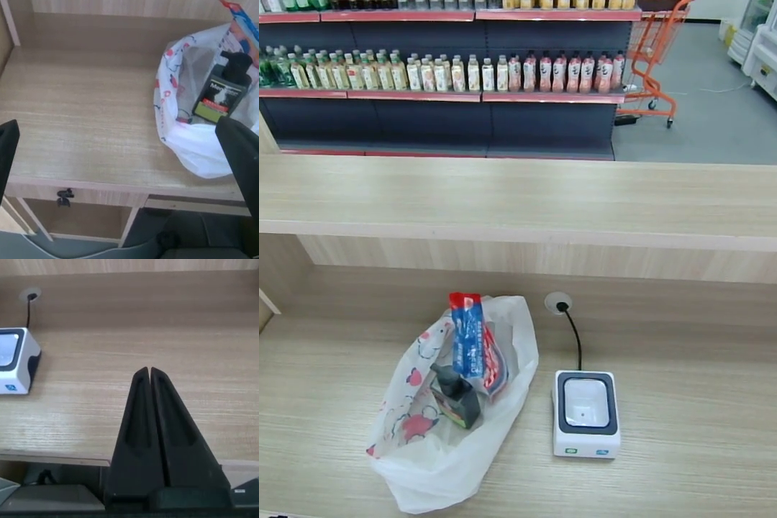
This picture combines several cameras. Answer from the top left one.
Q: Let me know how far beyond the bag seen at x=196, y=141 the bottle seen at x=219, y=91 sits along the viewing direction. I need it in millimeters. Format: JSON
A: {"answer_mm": 62}
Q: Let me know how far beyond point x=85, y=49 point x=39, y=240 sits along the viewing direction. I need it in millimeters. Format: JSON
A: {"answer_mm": 389}
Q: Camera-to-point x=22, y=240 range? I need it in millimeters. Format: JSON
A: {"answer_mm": 977}
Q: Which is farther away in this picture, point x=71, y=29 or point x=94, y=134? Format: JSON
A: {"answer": "point x=71, y=29"}
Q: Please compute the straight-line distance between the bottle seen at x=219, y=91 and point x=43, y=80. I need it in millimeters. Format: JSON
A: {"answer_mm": 337}
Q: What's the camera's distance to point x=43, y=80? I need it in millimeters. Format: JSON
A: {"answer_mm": 520}
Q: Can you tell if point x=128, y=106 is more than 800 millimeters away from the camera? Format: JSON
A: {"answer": false}
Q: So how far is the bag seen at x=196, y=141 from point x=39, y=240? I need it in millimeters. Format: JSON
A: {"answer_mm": 871}
